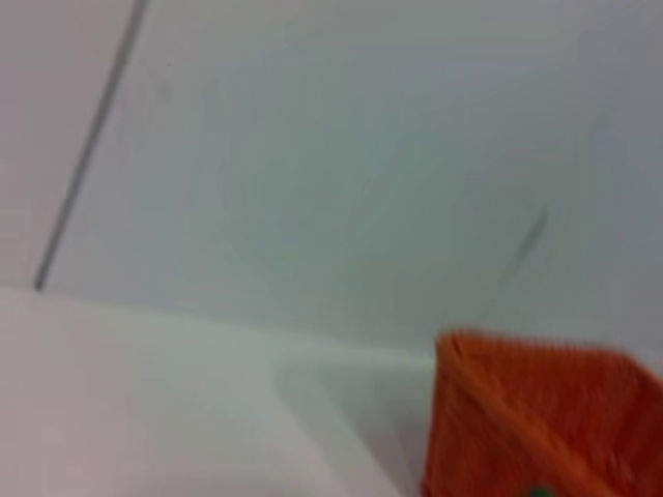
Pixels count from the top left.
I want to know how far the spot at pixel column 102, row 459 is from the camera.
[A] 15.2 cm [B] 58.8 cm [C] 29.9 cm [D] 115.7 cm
C
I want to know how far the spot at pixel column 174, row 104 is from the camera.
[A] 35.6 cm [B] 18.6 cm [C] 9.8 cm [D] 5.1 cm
A
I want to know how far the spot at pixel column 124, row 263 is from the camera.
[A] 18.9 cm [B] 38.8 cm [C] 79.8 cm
B
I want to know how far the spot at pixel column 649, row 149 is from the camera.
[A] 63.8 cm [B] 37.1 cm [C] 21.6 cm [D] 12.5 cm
A
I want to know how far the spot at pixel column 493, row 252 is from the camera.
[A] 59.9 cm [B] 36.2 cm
A
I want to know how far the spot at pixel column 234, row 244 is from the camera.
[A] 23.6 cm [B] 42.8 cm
B
